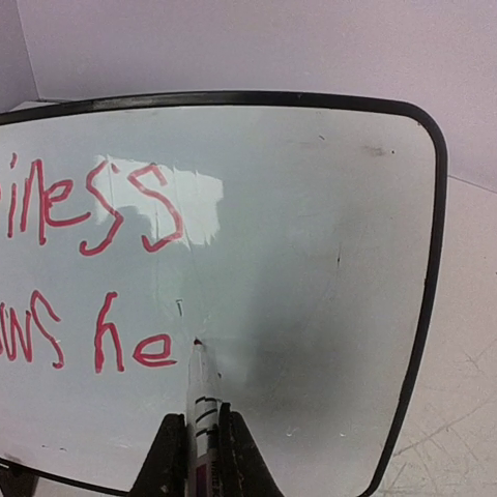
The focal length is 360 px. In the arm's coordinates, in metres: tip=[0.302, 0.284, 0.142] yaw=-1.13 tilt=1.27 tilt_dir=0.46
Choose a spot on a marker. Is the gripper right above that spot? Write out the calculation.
Marker: pixel (209, 478)
Spot straight below the gripper: (215, 490)
Gap right in the picture ≈ 0.001 m
Gap up in the picture ≈ -0.019 m (measured parallel to the ground, though from here the point appears above the landing spot)
Picture right, in the arm's axes = (cos(yaw), sin(yaw)) = (cos(-1.13), sin(-1.13)) = (0.427, -0.904)
Picture up, in the arm's axes = (-sin(yaw), cos(yaw)) = (0.904, 0.427)
Move = gap right × picture right + gap up × picture up = 0.001 × (0.427, -0.904) + (-0.019) × (0.904, 0.427) = (-0.017, -0.009) m
New position = tip + move = (0.302, 0.284) + (-0.017, -0.009) = (0.285, 0.275) m
Length of the move = √((-0.017)² + (-0.009)²) = 0.019 m
Lined up (within 0.02 m)? 0.019 < 0.02, so yes
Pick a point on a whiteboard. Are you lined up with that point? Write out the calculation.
Whiteboard: pixel (70, 240)
Spot straight below the gripper: (215, 490)
Gap right in the picture ≈ -0.057 m
Gap up in the picture ≈ 0.074 m
Picture right, in the arm's axes = (cos(yaw), sin(yaw)) = (cos(-1.13), sin(-1.13)) = (0.427, -0.904)
Picture up, in the arm's axes = (-sin(yaw), cos(yaw)) = (0.904, 0.427)
Move = gap right × picture right + gap up × picture up = -0.057 × (0.427, -0.904) + 0.074 × (0.904, 0.427) = (0.043, 0.083) m
New position = tip + move = (0.302, 0.284) + (0.043, 0.083) = (0.345, 0.367) m
Length of the move = √(0.043² + 0.083²) = 0.093 m
Lined up (within 0.02 m)? 0.093 ≥ 0.02, so no
